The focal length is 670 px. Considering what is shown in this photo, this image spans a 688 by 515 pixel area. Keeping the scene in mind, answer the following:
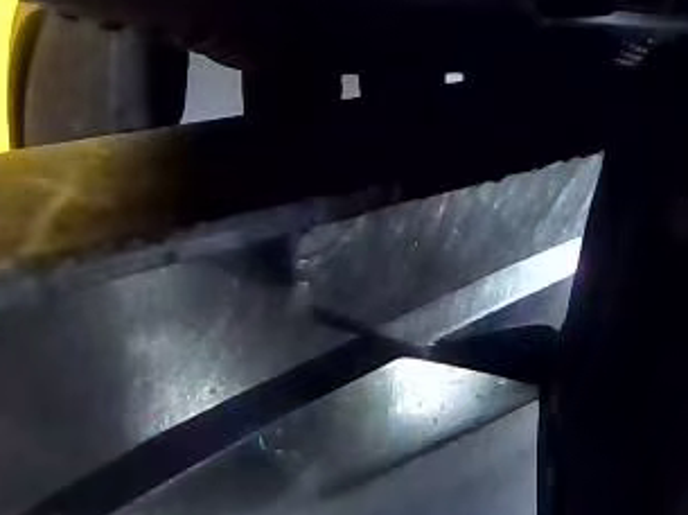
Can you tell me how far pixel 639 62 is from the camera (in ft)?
0.231

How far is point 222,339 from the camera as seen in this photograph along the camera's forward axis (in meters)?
0.082

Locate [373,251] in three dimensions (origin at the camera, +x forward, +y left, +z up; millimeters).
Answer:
(84, -4, 1)

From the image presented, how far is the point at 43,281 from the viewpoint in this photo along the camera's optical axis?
0.069 meters

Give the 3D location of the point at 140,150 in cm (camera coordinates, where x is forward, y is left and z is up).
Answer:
(8.4, 2.4, 1.3)

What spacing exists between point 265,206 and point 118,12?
24mm

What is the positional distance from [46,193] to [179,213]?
0.048 ft

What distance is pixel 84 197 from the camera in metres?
0.077

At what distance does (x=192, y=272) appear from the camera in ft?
0.247

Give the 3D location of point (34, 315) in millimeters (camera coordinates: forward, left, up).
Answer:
(71, 29, -5)

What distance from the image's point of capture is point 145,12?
66 millimetres

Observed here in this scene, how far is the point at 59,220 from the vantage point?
73 millimetres

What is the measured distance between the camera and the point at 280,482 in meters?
0.096

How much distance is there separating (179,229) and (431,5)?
34 millimetres

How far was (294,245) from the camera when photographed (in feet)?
0.259
